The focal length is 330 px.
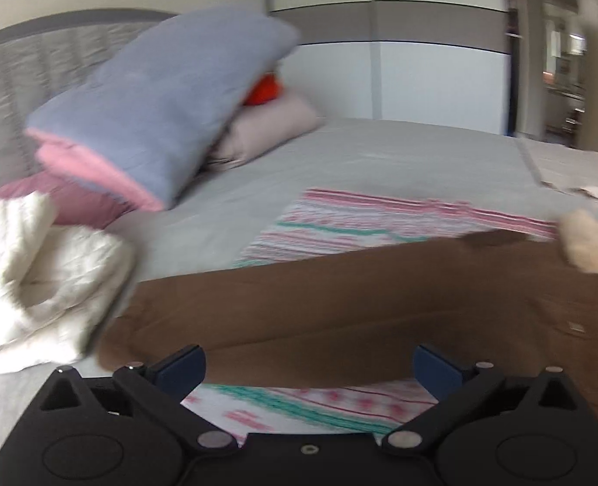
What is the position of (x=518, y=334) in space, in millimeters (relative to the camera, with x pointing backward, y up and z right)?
(-260, -87, 220)

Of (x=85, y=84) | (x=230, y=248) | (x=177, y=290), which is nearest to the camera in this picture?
(x=177, y=290)

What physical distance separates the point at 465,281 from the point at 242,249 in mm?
318

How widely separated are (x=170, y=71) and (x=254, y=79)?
228 mm

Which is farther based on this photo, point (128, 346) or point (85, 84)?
point (85, 84)

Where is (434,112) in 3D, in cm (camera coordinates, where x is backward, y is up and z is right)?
(-179.5, 83.9, 83.5)

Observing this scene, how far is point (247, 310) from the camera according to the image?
345 millimetres

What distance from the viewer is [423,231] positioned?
1.606ft

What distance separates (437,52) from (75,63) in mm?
1855

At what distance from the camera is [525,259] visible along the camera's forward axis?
35.4cm

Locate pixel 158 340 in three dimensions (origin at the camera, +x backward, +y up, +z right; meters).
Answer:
(-0.308, -0.100, -0.150)

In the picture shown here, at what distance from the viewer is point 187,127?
0.66 m

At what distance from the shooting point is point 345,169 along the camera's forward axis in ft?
2.57

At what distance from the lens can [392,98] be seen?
1866mm

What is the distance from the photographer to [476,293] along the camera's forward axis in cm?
30.7

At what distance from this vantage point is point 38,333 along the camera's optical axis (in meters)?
0.28

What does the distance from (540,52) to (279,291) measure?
3.94 meters

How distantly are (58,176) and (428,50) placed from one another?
1964mm

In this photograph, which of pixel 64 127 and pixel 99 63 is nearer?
pixel 64 127

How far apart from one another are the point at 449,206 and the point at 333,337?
1.282 feet

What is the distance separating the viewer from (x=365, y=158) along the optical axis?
0.85 m

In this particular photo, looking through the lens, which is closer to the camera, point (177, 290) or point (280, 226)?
point (177, 290)

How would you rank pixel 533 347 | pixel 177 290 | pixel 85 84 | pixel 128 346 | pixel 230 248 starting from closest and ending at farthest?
pixel 533 347 → pixel 128 346 → pixel 177 290 → pixel 230 248 → pixel 85 84
